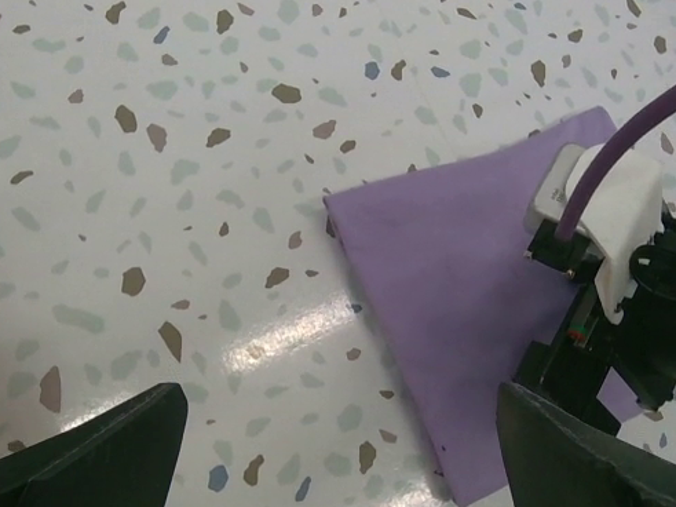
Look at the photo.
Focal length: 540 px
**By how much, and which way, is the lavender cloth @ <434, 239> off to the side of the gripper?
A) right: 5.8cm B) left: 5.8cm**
A

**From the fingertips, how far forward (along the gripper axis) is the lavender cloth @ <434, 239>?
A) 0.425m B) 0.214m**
B

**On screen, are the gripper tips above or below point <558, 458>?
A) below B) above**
B

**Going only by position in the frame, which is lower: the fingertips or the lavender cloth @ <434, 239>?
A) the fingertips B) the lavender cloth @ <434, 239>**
A

